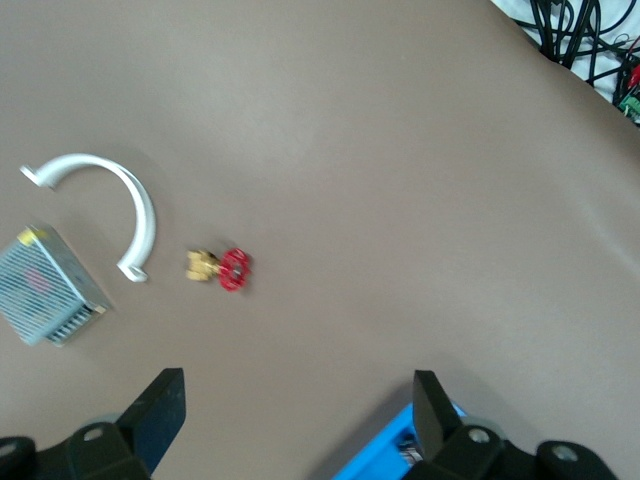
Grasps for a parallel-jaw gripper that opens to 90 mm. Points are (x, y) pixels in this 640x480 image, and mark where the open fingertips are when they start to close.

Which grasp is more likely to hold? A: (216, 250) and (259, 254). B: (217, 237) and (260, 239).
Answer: A

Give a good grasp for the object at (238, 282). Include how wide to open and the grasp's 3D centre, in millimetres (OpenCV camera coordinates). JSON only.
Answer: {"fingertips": [[231, 299], [241, 237]], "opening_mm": 79, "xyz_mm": [-106, 30, 474]}

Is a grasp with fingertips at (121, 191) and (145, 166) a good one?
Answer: Yes

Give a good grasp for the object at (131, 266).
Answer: [[124, 186], [139, 169]]

